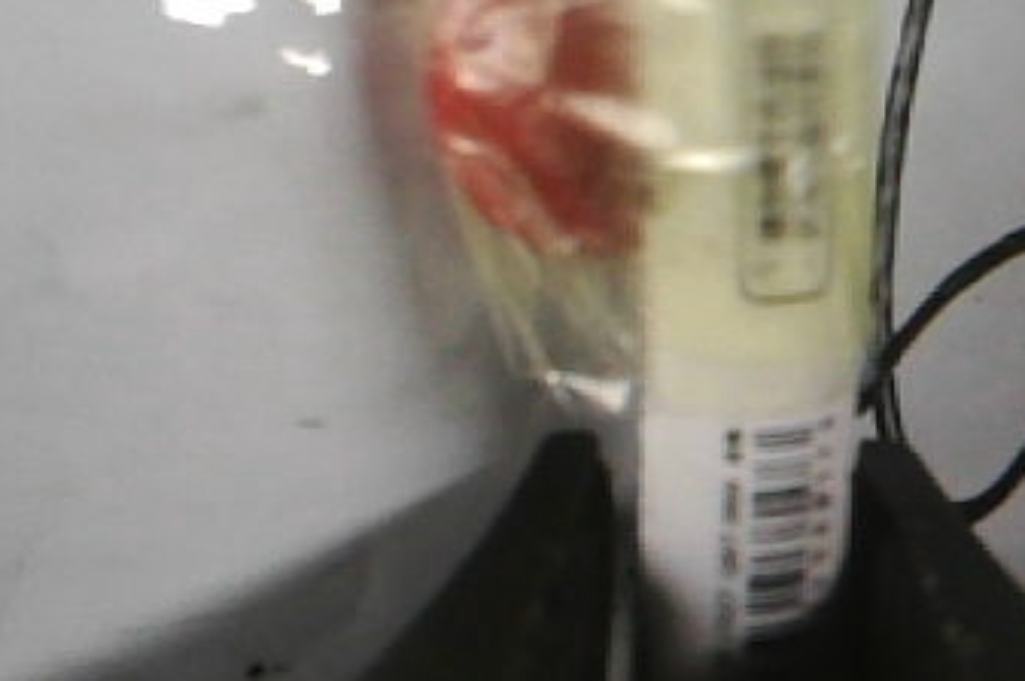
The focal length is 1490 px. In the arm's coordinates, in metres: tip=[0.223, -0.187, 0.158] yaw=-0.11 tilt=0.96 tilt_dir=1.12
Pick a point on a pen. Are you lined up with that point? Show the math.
Pen: pixel (767, 65)
Going straight down, the gripper lands at: (717, 551)
Offset right in the image ≈ -0.014 m, after correcting for the viewing angle (in raw pixels, the point is right of the landing spot)
Offset up in the image ≈ 0.021 m
Image right, in the arm's axes = (cos(yaw), sin(yaw)) = (cos(-0.11), sin(-0.11)) = (0.994, -0.110)
Image up, in the arm's axes = (-sin(yaw), cos(yaw)) = (0.110, 0.994)
Move = offset right * image right + offset up * image up = -0.014 * (0.994, -0.110) + 0.021 * (0.110, 0.994) = (-0.012, 0.022) m
New position = tip + move = (0.223, -0.187) + (-0.012, 0.022) = (0.211, -0.165) m
Distance to move = sqrt((-0.012)^2 + 0.022^2) = 0.025 m
Lined up (within 0.02 m)? 0.025 >= 0.02, so no
